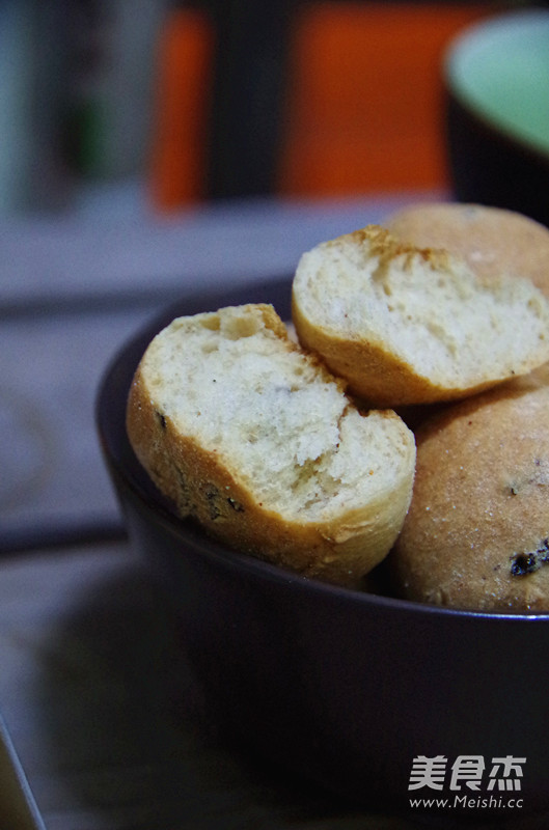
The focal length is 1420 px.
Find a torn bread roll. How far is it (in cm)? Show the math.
Location: (270, 446)
Endpoints: (149, 347), (390, 546)
Size in the image = √((390 - 149)² + (546 - 347)²) = 313 px
Physical size ≈ 7.0 cm
Distance = focal length · physical size / size in the image = 1420 · 7.0 / 313 = 31.8 cm
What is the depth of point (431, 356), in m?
0.33
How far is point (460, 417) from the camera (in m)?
0.34
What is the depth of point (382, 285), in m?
0.34
